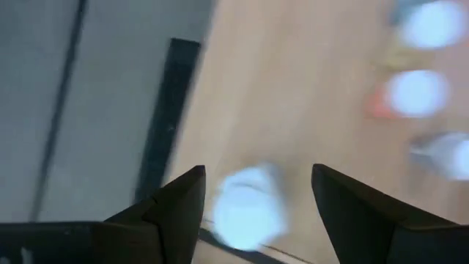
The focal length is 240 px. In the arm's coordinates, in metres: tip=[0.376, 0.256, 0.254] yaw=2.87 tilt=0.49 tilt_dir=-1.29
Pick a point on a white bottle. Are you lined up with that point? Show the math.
White bottle: pixel (250, 213)
Spot straight below the gripper: (281, 163)
Error right in the picture ≈ -0.010 m
Error up in the picture ≈ -0.024 m
Picture right, in the arm's axes = (cos(yaw), sin(yaw)) = (cos(2.87), sin(2.87)) = (-0.963, 0.268)
Picture up, in the arm's axes = (-sin(yaw), cos(yaw)) = (-0.268, -0.963)
Move = error right × picture right + error up × picture up = -0.010 × (-0.963, 0.268) + (-0.024) × (-0.268, -0.963) = (0.016, 0.020) m
New position = tip + move = (0.376, 0.256) + (0.016, 0.020) = (0.392, 0.276) m
Length of the move = √(0.016² + 0.020²) = 0.026 m
Lined up (within 0.02 m)? 0.026 ≥ 0.02, so no
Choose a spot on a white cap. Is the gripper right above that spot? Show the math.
White cap: pixel (418, 87)
Spot straight below the gripper: (281, 163)
Error right in the picture ≈ 0.083 m
Error up in the picture ≈ 0.047 m
Picture right, in the arm's axes = (cos(yaw), sin(yaw)) = (cos(2.87), sin(2.87)) = (-0.963, 0.268)
Picture up, in the arm's axes = (-sin(yaw), cos(yaw)) = (-0.268, -0.963)
Move = error right × picture right + error up × picture up = 0.083 × (-0.963, 0.268) + 0.047 × (-0.268, -0.963) = (-0.093, -0.023) m
New position = tip + move = (0.376, 0.256) + (-0.093, -0.023) = (0.283, 0.233) m
Length of the move = √((-0.093)² + (-0.023)²) = 0.096 m
Lined up (within 0.02 m)? 0.096 ≥ 0.02, so no
